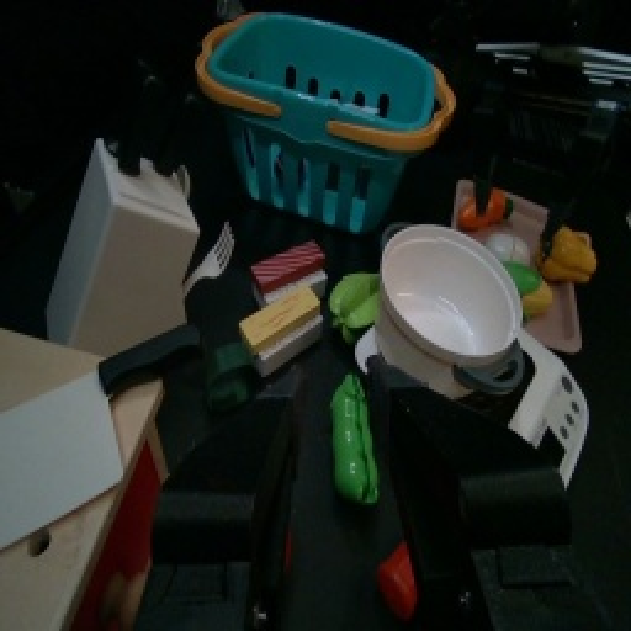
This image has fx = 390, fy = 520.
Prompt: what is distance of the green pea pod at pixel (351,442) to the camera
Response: ~29.2 cm

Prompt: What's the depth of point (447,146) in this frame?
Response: ~62.5 cm

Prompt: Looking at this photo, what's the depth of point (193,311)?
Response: ~37.8 cm

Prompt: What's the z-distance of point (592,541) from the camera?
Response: ~30.6 cm

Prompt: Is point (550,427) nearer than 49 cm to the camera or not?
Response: Yes

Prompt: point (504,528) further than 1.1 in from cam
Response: Yes

